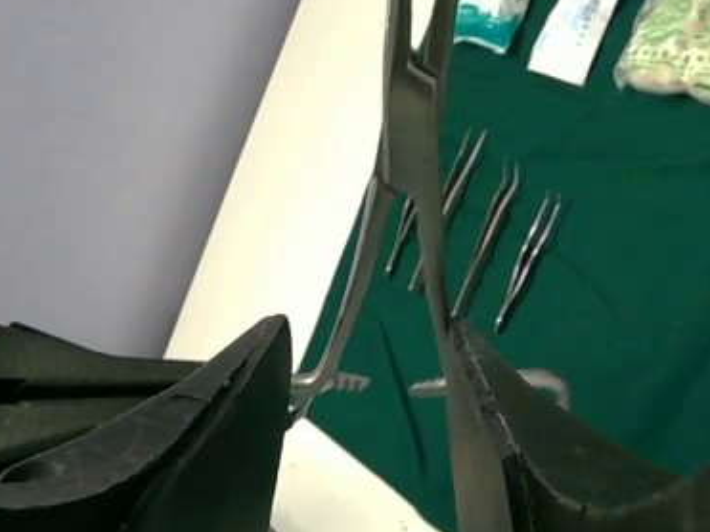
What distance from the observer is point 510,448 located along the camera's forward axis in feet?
0.273

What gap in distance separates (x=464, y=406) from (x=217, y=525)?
3.9cm

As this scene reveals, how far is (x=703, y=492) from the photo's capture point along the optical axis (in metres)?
0.034

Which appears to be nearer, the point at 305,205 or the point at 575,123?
the point at 575,123

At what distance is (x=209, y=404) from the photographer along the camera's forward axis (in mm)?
100

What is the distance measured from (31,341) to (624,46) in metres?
0.418

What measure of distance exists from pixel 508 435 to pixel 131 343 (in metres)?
0.822

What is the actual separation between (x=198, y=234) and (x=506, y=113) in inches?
17.33

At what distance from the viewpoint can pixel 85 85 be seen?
0.741m

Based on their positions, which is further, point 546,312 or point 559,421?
point 546,312

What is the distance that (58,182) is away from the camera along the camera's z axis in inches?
29.86

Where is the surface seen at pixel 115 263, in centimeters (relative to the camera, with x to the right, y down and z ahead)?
(-25.6, -0.4, 82.1)

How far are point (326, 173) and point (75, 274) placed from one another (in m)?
0.303

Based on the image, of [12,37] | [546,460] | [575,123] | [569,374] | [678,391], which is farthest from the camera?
[12,37]

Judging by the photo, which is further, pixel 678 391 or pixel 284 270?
pixel 284 270

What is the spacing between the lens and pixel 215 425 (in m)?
0.095

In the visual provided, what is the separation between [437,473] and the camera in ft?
1.702

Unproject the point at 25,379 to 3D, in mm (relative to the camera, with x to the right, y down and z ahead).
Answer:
(-78, 27, 184)

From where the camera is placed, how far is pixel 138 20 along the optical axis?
0.749 metres

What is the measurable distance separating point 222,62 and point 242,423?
75.4 cm

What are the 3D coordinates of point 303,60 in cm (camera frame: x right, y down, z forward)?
(-5.2, -20.9, 75.9)

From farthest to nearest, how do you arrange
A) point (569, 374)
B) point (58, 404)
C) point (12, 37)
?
point (12, 37)
point (569, 374)
point (58, 404)

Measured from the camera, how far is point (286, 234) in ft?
2.341
